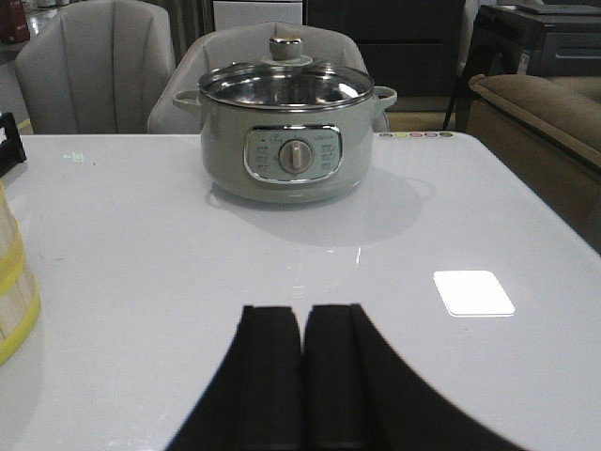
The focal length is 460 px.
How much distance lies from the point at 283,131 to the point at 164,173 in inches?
10.03

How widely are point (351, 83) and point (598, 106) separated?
35.92 inches

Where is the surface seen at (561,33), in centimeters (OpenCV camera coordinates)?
(92.3, -63.4, 163.2)

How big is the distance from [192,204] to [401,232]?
279 millimetres

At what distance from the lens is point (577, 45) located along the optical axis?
64.78 inches

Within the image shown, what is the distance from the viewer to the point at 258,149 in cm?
55.2

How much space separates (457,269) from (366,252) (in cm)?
9.9

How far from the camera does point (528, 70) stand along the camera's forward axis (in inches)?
66.69

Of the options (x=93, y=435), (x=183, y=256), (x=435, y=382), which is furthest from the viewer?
(x=183, y=256)

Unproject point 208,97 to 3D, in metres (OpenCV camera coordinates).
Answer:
(-0.111, -0.146, 0.575)

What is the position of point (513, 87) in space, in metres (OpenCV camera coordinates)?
(0.673, -0.396, 1.455)

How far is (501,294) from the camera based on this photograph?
46.5cm

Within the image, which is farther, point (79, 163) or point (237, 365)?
point (79, 163)

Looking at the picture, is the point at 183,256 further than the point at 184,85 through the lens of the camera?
No

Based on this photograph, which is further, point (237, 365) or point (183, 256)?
point (183, 256)

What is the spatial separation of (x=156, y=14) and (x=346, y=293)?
1212 mm

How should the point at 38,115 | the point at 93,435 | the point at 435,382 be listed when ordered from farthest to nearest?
1. the point at 38,115
2. the point at 435,382
3. the point at 93,435

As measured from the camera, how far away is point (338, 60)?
3.148 ft

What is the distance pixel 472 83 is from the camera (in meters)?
1.641

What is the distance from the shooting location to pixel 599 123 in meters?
1.119

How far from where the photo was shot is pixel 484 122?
158.5cm

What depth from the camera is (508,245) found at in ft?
1.795

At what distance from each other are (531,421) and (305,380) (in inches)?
12.99
